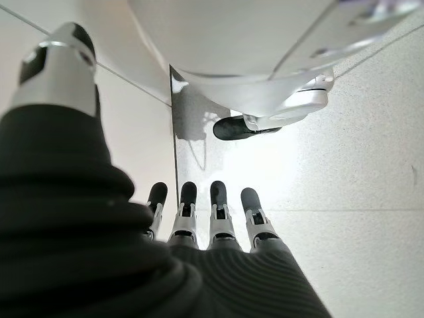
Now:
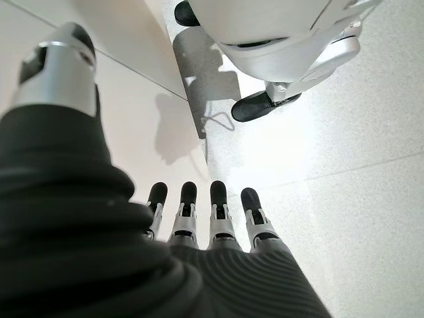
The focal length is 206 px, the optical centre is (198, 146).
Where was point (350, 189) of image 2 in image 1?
[308, 229]
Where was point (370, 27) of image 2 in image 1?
[359, 80]
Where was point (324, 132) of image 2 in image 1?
[296, 168]
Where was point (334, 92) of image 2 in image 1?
[313, 133]
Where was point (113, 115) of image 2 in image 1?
hidden
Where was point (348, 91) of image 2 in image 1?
[326, 135]
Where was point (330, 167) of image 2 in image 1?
[293, 204]
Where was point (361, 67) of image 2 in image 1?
[342, 116]
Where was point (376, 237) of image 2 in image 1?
[322, 281]
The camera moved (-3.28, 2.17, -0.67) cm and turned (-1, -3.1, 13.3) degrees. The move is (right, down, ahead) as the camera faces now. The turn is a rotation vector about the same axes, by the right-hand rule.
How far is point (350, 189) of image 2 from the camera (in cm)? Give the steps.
Match in image 1: (308, 229)
Lens distortion: too large to triangulate
Depth by eye ≈ 53.5 cm
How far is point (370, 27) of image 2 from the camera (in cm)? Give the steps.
Match in image 1: (359, 80)
Lens distortion: too large to triangulate
Depth by eye ≈ 48.8 cm
